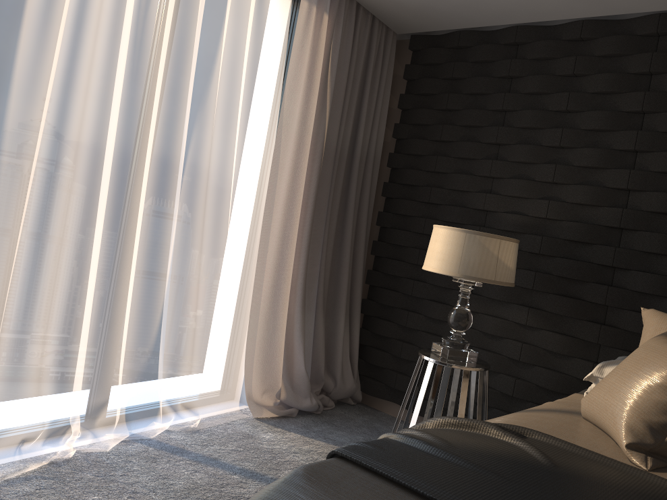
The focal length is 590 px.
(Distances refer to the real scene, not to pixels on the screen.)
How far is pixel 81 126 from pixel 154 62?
409 mm

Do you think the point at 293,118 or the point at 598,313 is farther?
the point at 293,118

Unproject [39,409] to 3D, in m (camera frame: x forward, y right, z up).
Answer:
(2.49, -1.15, -0.63)

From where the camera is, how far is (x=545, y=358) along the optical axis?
3079mm

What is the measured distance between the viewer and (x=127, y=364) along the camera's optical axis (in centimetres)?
283

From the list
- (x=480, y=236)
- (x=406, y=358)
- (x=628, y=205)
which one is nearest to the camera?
(x=480, y=236)

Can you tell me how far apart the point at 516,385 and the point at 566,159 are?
1.27 m

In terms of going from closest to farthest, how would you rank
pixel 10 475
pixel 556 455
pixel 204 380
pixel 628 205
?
pixel 556 455 → pixel 10 475 → pixel 628 205 → pixel 204 380

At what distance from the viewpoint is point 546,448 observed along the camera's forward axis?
5.28ft

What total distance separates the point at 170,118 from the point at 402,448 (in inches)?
72.9

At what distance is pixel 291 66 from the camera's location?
3.25 m

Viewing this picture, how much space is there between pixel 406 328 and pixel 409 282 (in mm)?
300

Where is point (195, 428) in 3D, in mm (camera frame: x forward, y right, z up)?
(3103, -690, -906)

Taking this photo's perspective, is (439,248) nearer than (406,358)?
Yes

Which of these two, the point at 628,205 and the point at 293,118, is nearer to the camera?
the point at 628,205

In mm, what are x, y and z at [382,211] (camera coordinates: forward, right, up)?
(3943, 330, 254)

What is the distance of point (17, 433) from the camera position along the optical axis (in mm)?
2447

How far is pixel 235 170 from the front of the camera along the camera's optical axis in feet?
10.3

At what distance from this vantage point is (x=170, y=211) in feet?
9.05

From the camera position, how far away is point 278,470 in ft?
9.03

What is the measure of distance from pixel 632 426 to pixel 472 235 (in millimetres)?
1193

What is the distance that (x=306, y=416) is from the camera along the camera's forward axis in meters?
3.56

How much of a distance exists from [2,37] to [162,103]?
698 mm
